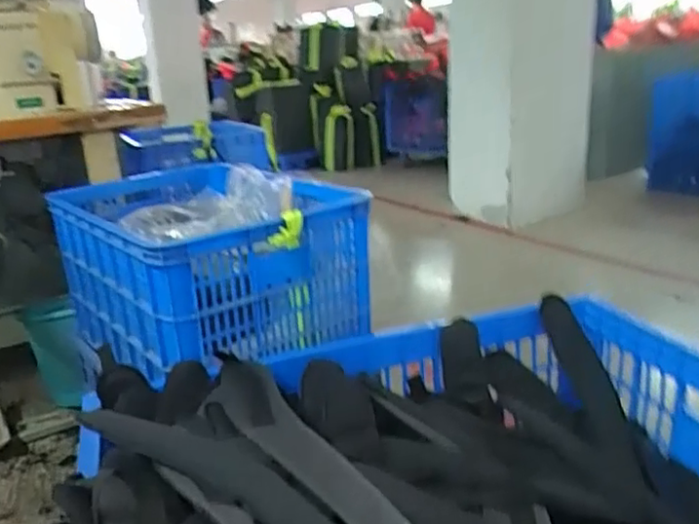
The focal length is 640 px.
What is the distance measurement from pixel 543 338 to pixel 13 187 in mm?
1271

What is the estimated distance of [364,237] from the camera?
3.699 feet

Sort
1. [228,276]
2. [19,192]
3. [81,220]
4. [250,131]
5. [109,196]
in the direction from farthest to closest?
[250,131] > [19,192] > [109,196] > [81,220] > [228,276]

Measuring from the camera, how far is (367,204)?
3.575 feet

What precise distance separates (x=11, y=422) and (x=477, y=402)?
44.27 inches

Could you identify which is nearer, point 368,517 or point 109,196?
point 368,517

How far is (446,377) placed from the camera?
1.063m

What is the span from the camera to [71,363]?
1.565 m

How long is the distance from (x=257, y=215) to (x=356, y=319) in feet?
0.888

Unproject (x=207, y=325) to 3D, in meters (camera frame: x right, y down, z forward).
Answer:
(-0.217, 0.097, 0.970)

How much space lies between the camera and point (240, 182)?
1.244 meters

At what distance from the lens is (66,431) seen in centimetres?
149.1

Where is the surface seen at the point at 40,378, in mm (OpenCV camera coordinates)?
(-802, 302, 1633)

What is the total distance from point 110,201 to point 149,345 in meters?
0.488

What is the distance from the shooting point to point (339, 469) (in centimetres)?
65.6

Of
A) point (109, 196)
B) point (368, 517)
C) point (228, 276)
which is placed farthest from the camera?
point (109, 196)

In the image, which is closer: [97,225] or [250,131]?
[97,225]

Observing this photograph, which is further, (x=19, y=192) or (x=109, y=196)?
(x=19, y=192)

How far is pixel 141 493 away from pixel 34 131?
102.7 centimetres

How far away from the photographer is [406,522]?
0.615 meters

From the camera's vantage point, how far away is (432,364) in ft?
3.394

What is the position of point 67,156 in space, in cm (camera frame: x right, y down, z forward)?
(-63.7, -23.9, 142.5)

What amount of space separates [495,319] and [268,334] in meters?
0.378
